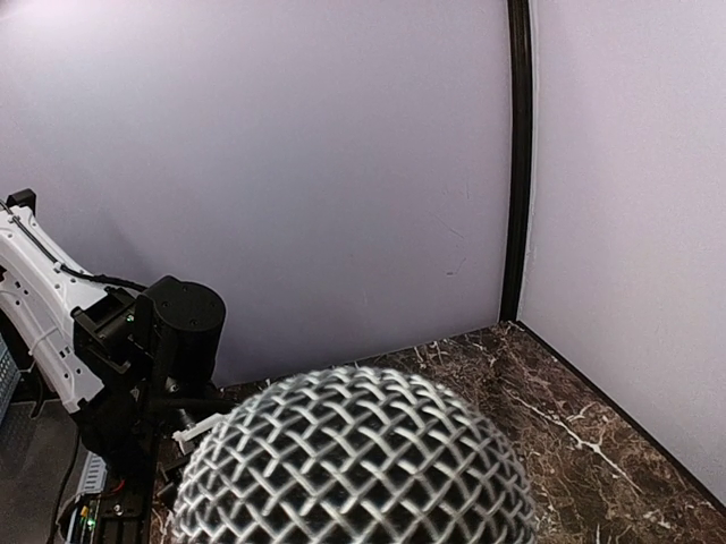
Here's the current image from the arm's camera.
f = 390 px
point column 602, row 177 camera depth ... 20.1 inches
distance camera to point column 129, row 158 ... 20.2 inches
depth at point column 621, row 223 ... 19.4 inches
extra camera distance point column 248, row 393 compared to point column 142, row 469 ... 7.3 inches
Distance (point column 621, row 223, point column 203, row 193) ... 25.5 inches
